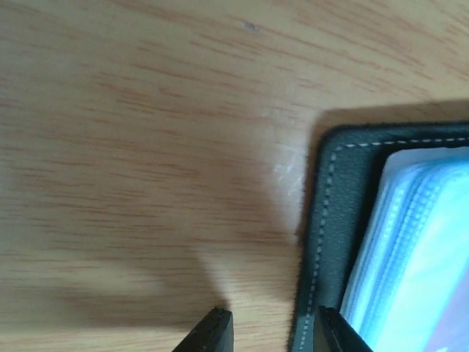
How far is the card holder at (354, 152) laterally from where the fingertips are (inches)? right: 0.7 inches
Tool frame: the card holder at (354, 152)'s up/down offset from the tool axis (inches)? up: 2.0 inches
